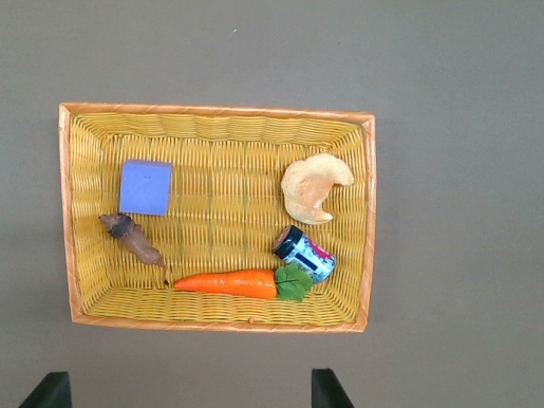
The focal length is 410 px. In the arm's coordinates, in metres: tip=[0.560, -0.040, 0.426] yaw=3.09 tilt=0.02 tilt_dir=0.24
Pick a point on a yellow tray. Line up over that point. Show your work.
Yellow tray: pixel (218, 109)
Where the gripper would land: (216, 233)
Gap right in the image ≈ 0.006 m
Gap up in the image ≈ 0.159 m
Image right, in the arm's axes = (cos(yaw), sin(yaw)) = (cos(3.09), sin(3.09)) = (-0.999, 0.052)
Image up, in the arm's axes = (-sin(yaw), cos(yaw)) = (-0.052, -0.999)
Move = gap right × image right + gap up × image up = 0.006 × (-0.999, 0.052) + 0.159 × (-0.052, -0.999) = (-0.014, -0.159) m
New position = tip + move = (0.560, -0.040) + (-0.014, -0.159) = (0.546, -0.199) m
Length of the move = √((-0.014)² + (-0.159)²) = 0.160 m
Lined up before the move (within 0.02 m)? 0.160 ≥ 0.02, so no
